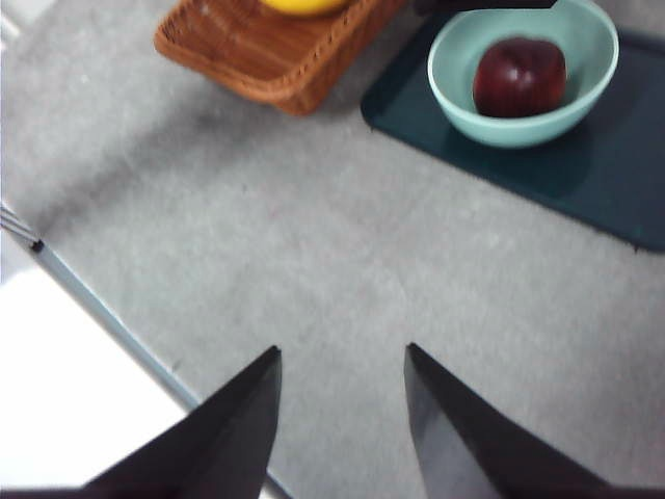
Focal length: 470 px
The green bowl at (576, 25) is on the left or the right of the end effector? right
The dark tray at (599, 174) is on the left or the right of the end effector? right
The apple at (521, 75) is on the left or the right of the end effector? right
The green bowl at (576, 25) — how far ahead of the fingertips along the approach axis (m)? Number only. 0.258
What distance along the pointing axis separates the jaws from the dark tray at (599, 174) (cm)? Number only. 21.5
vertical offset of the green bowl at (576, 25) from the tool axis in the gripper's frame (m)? up 0.098
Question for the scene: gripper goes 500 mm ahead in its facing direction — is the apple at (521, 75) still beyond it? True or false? False.
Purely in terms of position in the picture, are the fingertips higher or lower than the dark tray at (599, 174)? Lower.
